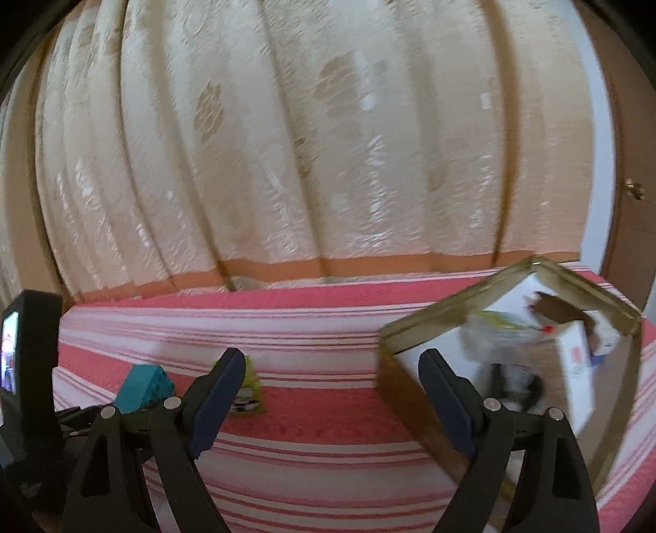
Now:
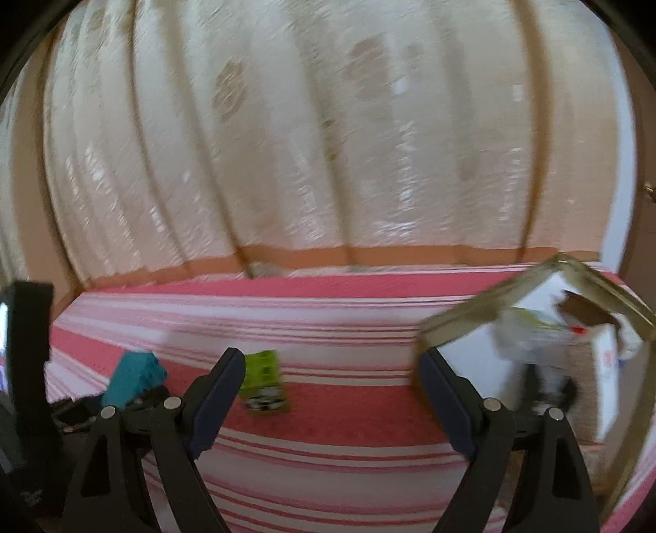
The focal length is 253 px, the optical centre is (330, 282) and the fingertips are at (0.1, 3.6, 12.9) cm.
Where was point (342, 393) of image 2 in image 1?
[313, 396]
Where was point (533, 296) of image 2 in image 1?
[504, 299]
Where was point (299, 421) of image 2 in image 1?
[272, 422]
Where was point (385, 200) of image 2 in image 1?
[356, 213]
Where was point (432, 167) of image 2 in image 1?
[400, 179]
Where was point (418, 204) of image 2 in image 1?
[388, 215]
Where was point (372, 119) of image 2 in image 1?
[341, 136]
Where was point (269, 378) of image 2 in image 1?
[245, 382]
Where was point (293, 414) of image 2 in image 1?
[267, 415]
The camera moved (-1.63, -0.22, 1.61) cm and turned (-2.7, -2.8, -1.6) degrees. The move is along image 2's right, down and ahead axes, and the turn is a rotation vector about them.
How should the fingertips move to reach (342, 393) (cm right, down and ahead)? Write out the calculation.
Match in image 1: (313, 396)
Lens distortion: too large to triangulate
Depth ≈ 18.6 cm
Right of the camera ≈ 0.9 cm
Down from the camera ≈ 8.8 cm
Offset = (right, down, depth) - fingertips = (0.9, 8.8, 18.6) - (0.1, 3.6, 12.9) = (0.8, 5.2, 5.7) cm
Is that point where the fingertips would close? no
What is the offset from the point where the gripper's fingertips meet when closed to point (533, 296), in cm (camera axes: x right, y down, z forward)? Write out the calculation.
Match in image 1: (504, 299)
Lens distortion: too large to triangulate
Depth ≈ 23.3 cm
Right of the camera ≈ 24.6 cm
Down from the camera ≈ 1.7 cm
Offset = (right, down, depth) - fingertips = (24.6, 1.7, 23.3) - (0.1, 3.6, 12.9) = (24.5, -1.9, 10.4) cm
Is that point where the fingertips would close? no
